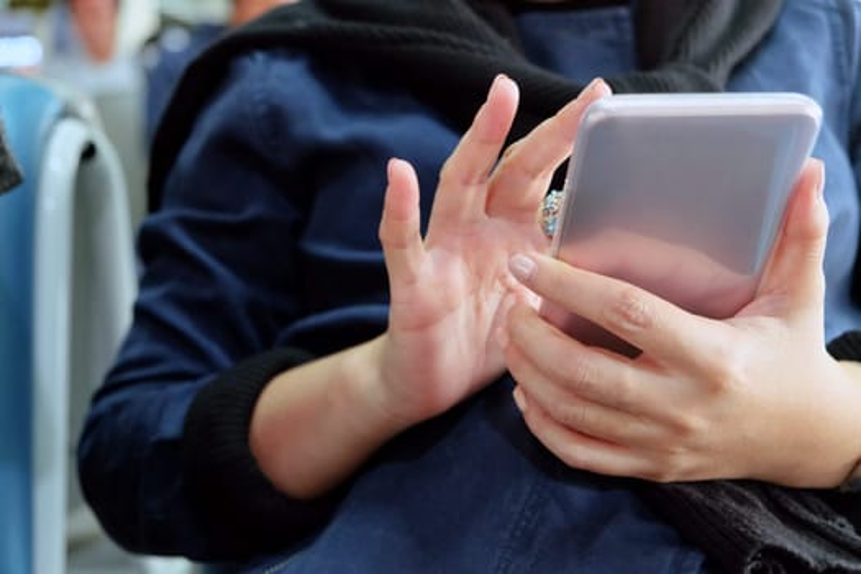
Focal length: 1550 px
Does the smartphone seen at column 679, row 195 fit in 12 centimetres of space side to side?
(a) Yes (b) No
(a)

